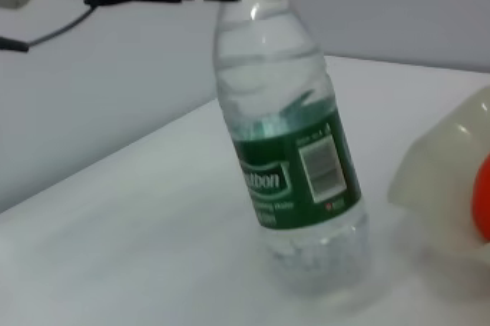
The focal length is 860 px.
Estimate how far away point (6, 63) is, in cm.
88.3
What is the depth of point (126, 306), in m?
0.606
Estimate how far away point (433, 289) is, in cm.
47.8
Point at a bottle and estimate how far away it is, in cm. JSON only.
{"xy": [275, 95], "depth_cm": 45.1}
